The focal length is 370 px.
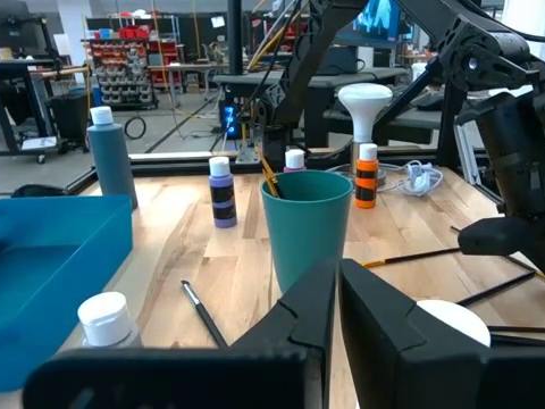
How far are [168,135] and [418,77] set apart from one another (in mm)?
3234

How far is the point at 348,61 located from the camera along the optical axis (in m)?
1.172

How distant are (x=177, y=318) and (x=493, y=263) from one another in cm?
36.7

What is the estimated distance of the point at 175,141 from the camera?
353.9 cm

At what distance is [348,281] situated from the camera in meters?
0.089

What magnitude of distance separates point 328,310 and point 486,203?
59.9 cm

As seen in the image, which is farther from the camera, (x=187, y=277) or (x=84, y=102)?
(x=84, y=102)

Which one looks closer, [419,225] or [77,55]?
[419,225]

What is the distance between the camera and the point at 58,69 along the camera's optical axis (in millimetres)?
3715

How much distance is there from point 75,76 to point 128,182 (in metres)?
4.454

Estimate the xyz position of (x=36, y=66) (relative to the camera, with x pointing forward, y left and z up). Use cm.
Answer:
(363.7, 221.3, 130.2)

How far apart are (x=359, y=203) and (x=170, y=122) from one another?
3.860 m

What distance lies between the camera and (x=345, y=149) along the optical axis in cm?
79.3

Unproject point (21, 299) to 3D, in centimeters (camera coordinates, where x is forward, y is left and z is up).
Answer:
(42.9, 27.9, -10.6)

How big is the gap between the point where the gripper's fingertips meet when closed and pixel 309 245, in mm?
234

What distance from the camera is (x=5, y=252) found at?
0.521m

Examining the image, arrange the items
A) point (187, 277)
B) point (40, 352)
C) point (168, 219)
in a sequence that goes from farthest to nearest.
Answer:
point (168, 219)
point (187, 277)
point (40, 352)

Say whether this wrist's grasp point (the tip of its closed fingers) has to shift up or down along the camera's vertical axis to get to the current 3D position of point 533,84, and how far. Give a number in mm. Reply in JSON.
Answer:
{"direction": "up", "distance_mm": 135}

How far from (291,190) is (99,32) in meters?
4.676

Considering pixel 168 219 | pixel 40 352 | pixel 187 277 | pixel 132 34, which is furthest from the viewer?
pixel 132 34

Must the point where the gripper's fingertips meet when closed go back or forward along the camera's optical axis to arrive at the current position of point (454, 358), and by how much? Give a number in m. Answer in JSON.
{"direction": "back", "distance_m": 0.068}

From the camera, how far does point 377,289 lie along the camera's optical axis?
0.264 ft

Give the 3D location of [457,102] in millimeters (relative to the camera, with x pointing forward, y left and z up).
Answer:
(724, -378, 208)

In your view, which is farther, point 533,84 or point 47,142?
point 47,142

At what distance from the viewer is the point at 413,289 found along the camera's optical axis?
389 mm

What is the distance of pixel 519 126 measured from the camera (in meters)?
0.336

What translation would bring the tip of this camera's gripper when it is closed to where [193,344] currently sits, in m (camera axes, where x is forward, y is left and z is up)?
(0.231, 0.090, -0.108)
